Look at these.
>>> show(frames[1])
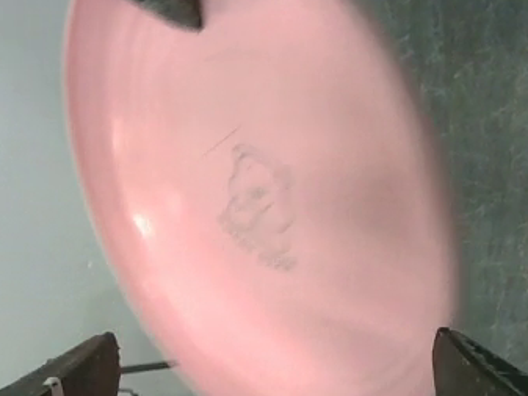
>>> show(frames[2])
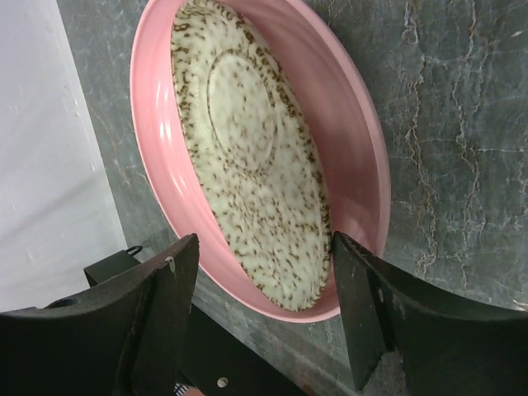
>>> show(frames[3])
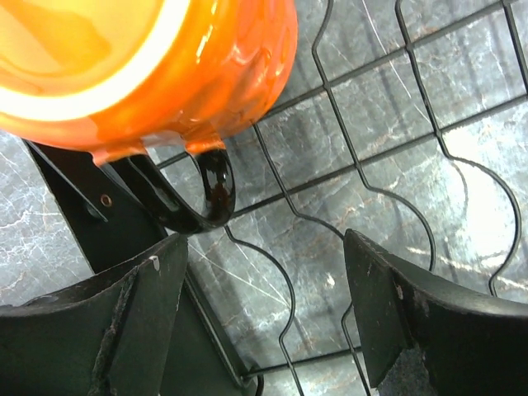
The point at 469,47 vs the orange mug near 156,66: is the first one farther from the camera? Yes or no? Yes.
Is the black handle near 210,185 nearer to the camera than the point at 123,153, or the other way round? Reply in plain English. The nearer one is the point at 123,153.
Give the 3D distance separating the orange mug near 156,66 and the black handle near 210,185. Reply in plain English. Around 7.0 centimetres.
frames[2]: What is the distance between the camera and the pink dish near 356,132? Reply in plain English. Looks like 14.9 centimetres.
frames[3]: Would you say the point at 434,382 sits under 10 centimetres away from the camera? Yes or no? Yes.
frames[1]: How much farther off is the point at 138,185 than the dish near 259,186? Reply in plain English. Something like 5.7 centimetres.
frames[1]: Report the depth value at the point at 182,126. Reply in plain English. Somewhere near 25.9 centimetres.
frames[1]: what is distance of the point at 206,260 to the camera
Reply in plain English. Close to 27.6 centimetres.
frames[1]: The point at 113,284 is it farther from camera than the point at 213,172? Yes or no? Yes.
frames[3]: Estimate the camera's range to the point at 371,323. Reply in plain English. Roughly 11.0 centimetres.
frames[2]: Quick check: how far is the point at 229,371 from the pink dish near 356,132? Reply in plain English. Roughly 20.6 centimetres in a straight line.
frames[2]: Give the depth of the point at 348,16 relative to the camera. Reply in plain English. The depth is 13.3 centimetres.
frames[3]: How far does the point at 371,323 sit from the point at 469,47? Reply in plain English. 12.9 centimetres
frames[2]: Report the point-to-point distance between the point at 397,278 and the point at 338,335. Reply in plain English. About 14.3 centimetres apart.
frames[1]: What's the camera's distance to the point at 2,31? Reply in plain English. Estimated at 50.8 centimetres.
